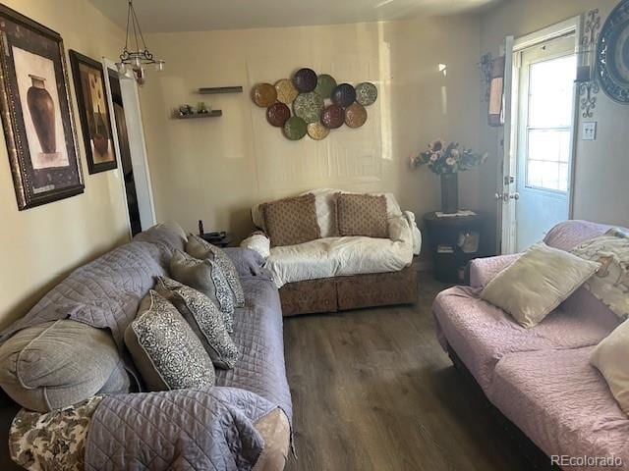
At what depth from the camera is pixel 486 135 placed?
448 centimetres

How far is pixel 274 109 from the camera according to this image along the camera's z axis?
170 inches

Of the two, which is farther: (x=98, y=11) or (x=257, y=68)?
(x=257, y=68)

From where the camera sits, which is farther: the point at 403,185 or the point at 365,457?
the point at 403,185

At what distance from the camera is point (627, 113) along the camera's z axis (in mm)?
2684

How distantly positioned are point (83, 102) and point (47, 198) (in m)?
0.90

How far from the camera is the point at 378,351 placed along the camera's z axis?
3.08 meters

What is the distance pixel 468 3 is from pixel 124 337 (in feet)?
12.3

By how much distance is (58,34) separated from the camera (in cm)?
253

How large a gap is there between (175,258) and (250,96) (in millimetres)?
2208

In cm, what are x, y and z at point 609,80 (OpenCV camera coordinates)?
(176, -92, 275)

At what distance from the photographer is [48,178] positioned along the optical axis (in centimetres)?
224

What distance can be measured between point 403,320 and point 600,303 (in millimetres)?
1590

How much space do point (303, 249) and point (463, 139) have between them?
205 cm

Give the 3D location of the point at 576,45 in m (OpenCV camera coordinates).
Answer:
(1.72, -1.25, 3.03)

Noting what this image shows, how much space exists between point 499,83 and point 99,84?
3196 millimetres

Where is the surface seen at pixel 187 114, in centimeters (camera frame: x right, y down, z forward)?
(-116, -111, 421)

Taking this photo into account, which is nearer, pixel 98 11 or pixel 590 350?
pixel 590 350

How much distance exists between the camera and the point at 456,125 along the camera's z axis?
4.55 metres

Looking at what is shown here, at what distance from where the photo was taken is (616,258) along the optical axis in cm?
216

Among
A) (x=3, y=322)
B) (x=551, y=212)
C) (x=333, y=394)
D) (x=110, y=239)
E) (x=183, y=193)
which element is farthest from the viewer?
(x=183, y=193)

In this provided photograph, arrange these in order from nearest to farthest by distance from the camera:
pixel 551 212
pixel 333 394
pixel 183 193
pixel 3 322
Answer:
pixel 3 322
pixel 333 394
pixel 551 212
pixel 183 193

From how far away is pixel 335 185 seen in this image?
453 cm
